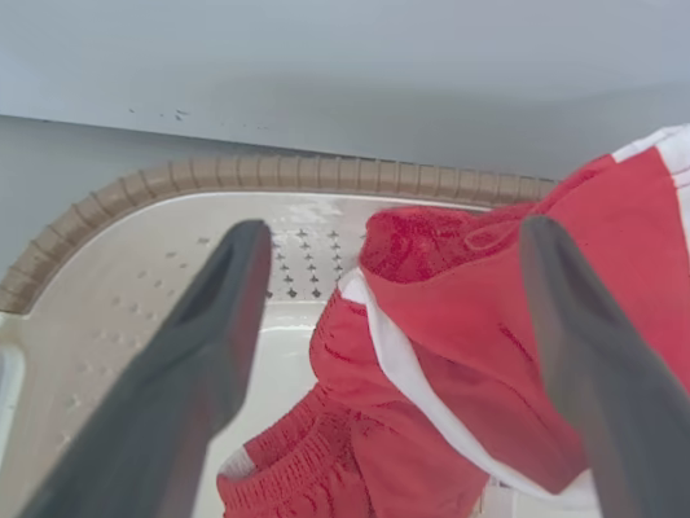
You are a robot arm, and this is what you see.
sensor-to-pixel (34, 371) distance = 21.9 cm.
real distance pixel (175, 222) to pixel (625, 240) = 16.1 cm.
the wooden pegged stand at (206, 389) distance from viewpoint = Not in the image.
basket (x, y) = (231, 175)
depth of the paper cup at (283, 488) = No paper cup in view.
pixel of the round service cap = No round service cap visible.
